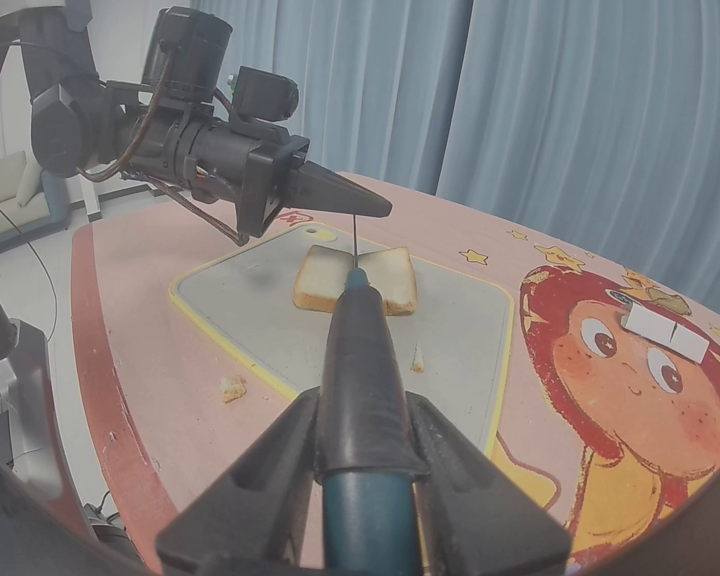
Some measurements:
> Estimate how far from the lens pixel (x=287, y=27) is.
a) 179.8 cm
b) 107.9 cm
b
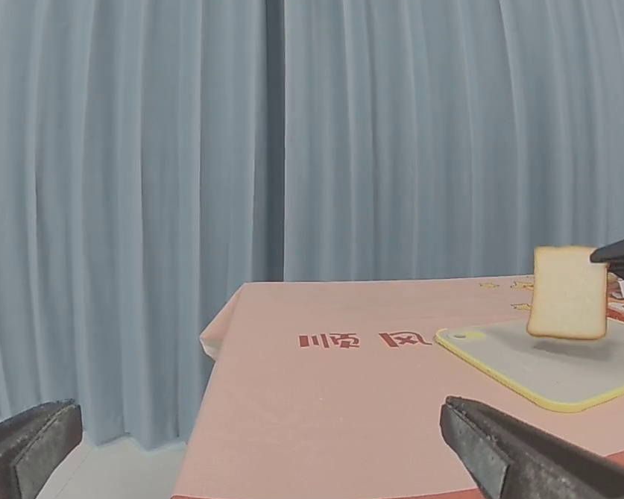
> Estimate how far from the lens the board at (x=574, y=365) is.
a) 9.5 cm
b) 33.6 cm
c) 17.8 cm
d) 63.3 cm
b
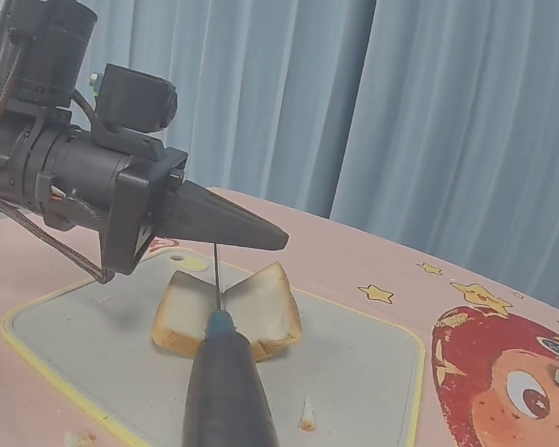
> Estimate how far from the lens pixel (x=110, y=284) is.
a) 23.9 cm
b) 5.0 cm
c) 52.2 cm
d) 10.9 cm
a
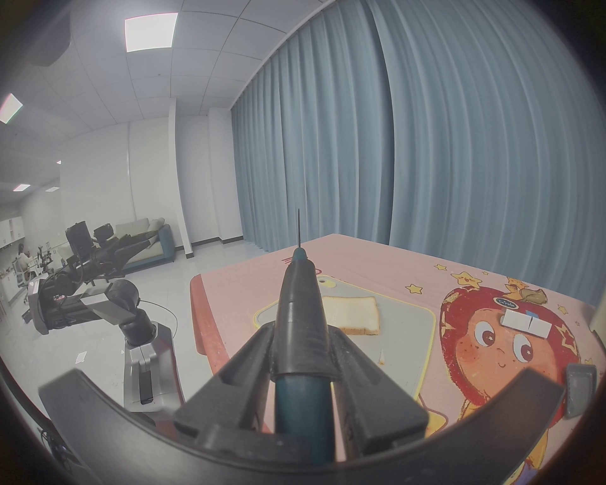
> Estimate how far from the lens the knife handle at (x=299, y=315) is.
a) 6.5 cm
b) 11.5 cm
a
